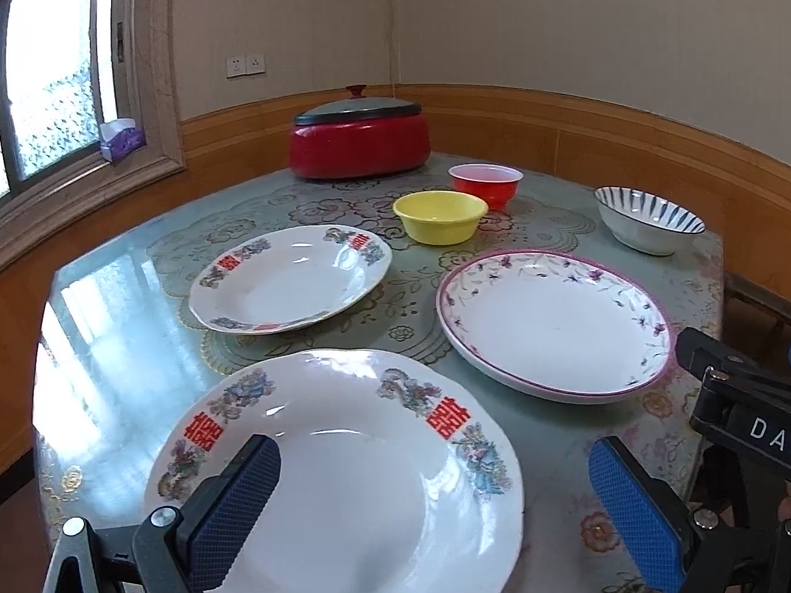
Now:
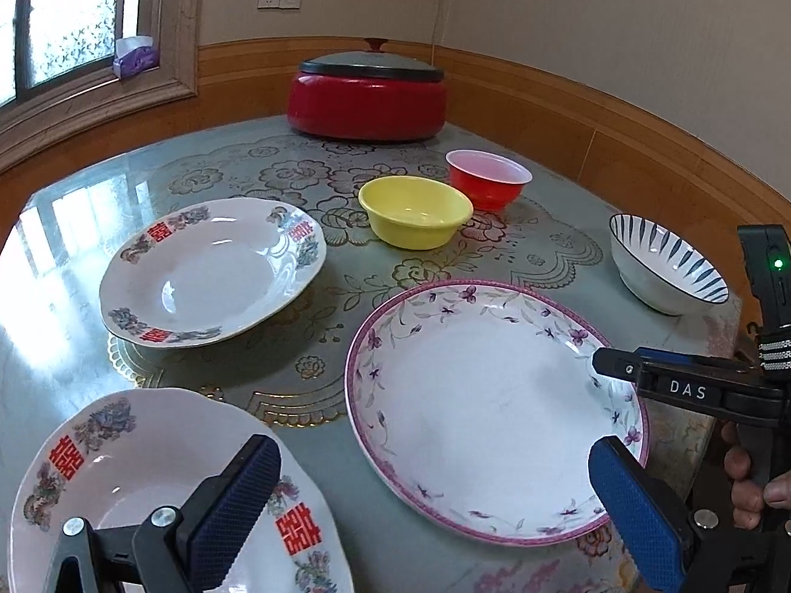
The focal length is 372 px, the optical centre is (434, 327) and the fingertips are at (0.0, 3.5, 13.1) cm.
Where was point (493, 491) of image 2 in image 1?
[574, 379]
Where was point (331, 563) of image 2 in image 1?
[483, 429]
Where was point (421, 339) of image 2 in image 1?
[481, 298]
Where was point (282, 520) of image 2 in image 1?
[432, 416]
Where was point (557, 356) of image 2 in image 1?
[584, 292]
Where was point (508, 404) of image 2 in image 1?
[561, 326]
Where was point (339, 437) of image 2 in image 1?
[447, 368]
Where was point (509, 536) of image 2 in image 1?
[599, 395]
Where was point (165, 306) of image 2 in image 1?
[259, 311]
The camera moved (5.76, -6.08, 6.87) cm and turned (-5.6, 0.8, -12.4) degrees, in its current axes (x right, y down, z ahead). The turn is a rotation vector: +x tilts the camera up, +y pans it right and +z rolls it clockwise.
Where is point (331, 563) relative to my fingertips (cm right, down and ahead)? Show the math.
Same point in image 1: (483, 429)
Lens distortion: too large to triangulate
Depth ≈ 13.1 cm
Right of the camera ≈ -4.4 cm
Down from the camera ≈ 10.0 cm
Offset = (right, down, depth) − fingertips = (-4.4, 10.0, 13.1) − (0.0, 3.5, 13.1) = (-4.4, 6.5, 0.0) cm
If I closed now, would that point be between the fingertips? no
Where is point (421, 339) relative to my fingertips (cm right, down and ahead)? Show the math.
Same point in image 1: (481, 298)
Lens distortion: small
Corrected for the turn = (481, 298) rotated by (5.6, -0.8, 12.4) degrees = (485, 272)
Parallax in y = 272 − 339 = -67 px
Pixels from centre = 272 − 327 = -55 px
Depth = (focal length × move down − pixels from centre × move ahead) ÷ parallax = (372 × (-6.08) − (-55) × 6.87) ÷ (-67) = (-2261.76 − (-377.85)) ÷ (-67) = -1883.91 ÷ (-67) = 28.1 cm
Right of the camera = (x − centre x) × depth ÷ focal length = (421 − 434) × 28.1 ÷ 372 = -1.0 cm
Down from the camera = (y − centre y) × depth ÷ focal length = (339 − 327) × 28.1 ÷ 372 = 0.9 cm
Offset = (right, down, depth) − fingertips = (-1.0, 0.9, 28.1) − (0.0, 3.5, 13.1) = (-1.0, -2.6, 15.0) cm
If I closed now, would that point be between the fingertips? no
